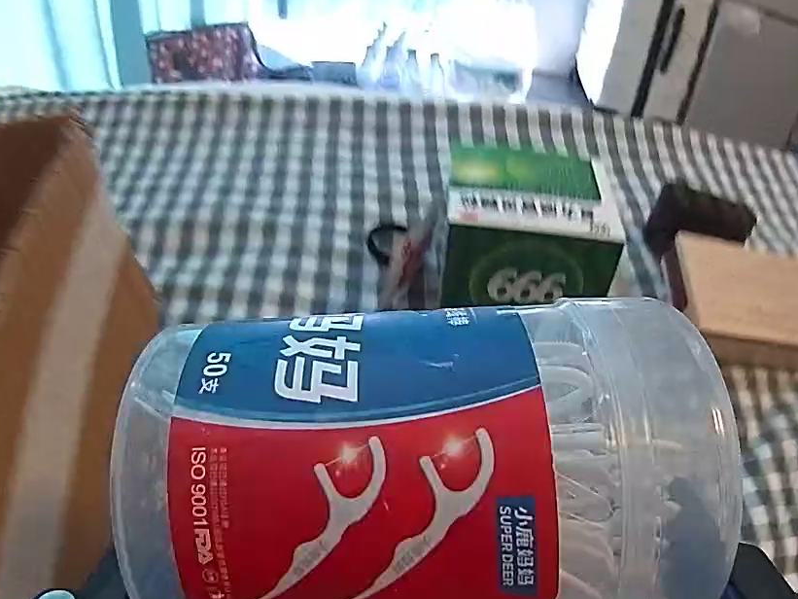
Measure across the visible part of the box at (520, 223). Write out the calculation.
Actual span ≈ 9.6 cm
Edge pixels: (420, 226), (621, 222)
Span in the image = √((621 - 420)² + (226 - 222)²) = 201 px
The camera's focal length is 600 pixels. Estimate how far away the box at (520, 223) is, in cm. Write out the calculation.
Depth = focal length · actual span / span in the image = 600 · 9.6 / 201 = 28.7 cm
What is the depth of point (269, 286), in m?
0.319
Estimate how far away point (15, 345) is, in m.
0.137
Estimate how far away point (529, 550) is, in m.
0.073
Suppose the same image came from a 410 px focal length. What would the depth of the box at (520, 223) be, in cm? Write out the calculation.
Depth = focal length · actual span / span in the image = 410 · 9.6 / 201 = 19.6 cm
